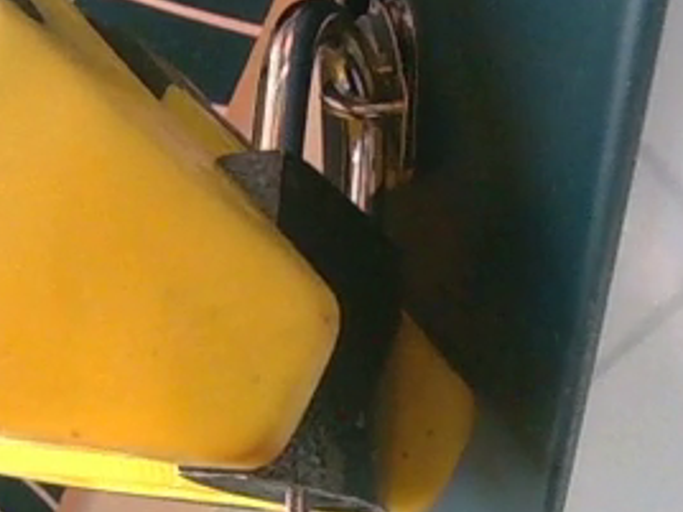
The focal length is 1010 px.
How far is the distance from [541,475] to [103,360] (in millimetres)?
43

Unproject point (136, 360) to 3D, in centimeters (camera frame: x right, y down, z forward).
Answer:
(-1.6, 0.8, 7.8)

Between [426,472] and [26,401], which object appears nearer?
[26,401]

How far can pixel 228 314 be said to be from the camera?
7.9 cm

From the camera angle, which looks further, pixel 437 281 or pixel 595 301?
pixel 437 281

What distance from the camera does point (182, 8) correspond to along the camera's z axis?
1.881ft

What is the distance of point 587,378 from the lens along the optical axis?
86 millimetres

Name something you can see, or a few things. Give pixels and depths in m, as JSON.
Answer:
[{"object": "padlock", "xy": [345, 362], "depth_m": 0.092}]

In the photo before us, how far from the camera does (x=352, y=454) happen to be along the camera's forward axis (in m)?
0.093

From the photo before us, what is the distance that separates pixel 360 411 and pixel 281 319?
1.8cm

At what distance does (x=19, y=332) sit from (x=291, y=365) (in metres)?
0.022

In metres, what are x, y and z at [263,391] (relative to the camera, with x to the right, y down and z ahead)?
(-0.006, 0.011, 0.081)

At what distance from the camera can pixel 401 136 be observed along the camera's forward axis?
0.110m

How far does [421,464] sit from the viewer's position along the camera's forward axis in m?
0.103

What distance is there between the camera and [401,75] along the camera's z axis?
10.6 centimetres

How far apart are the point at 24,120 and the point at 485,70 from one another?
39mm

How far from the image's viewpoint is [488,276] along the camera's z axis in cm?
9.7
